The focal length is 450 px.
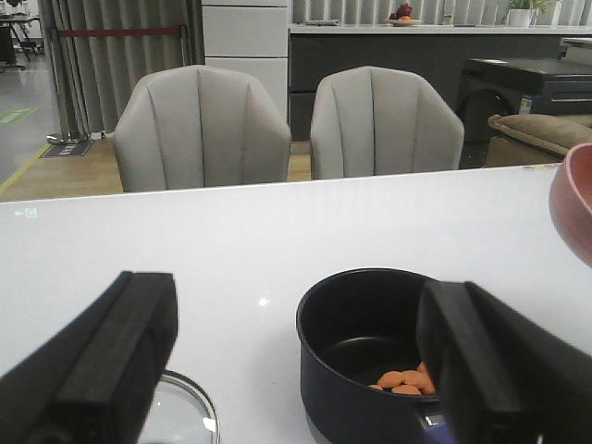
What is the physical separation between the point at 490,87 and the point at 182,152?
1561mm

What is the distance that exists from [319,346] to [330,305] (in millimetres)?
45

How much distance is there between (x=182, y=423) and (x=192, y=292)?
0.196 meters

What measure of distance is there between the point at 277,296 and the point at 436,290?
480 millimetres

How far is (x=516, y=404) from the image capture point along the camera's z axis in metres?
0.077

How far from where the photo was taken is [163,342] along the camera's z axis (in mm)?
99

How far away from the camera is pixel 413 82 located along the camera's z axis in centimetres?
139.9

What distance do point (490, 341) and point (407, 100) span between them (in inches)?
54.35

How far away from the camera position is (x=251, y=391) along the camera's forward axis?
43.0 centimetres

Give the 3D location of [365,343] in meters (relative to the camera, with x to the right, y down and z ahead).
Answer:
(0.073, 0.151, 0.483)

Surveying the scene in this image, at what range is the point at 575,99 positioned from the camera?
190.6 centimetres

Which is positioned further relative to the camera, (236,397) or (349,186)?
(349,186)

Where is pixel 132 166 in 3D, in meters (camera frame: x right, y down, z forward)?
(-0.430, -0.090, 1.194)

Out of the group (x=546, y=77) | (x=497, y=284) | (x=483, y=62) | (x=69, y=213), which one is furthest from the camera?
(x=483, y=62)

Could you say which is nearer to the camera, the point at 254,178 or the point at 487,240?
the point at 487,240

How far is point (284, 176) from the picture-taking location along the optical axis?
4.247 feet

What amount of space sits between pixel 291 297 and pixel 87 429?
0.503 m

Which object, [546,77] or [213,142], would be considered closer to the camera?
[213,142]

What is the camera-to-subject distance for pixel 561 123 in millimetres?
1647

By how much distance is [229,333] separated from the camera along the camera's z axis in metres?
0.504

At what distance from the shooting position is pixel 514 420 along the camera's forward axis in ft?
0.253

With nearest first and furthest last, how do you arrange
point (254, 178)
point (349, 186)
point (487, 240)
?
point (487, 240) → point (349, 186) → point (254, 178)

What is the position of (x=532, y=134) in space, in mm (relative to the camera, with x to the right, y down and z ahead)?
(867, -246, 1683)
